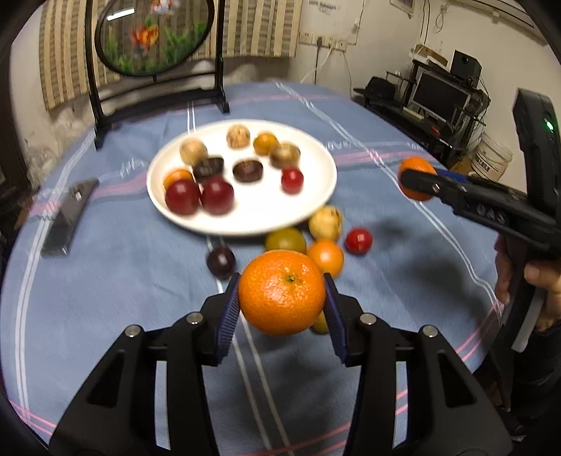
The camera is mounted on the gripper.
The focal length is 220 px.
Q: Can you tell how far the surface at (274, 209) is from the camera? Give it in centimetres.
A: 25.6 centimetres
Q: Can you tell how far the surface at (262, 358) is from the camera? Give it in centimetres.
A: 14.8 centimetres
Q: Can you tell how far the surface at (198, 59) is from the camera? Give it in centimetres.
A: 81.1 centimetres
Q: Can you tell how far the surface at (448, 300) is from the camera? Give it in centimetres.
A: 18.4 centimetres
